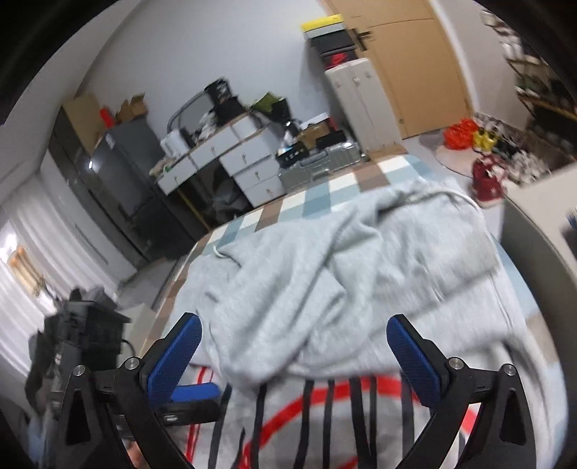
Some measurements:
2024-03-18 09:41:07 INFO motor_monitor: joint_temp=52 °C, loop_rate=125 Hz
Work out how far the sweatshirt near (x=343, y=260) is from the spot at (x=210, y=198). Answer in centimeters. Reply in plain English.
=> Best guess: 189.6 centimeters.
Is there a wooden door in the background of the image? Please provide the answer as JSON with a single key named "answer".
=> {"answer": "yes"}
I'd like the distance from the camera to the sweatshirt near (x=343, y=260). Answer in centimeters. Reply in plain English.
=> Its depth is about 25.0 centimeters.
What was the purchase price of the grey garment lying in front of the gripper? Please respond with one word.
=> Unknown
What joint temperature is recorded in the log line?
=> 52 °C
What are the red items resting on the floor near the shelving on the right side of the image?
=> A pair of shoes
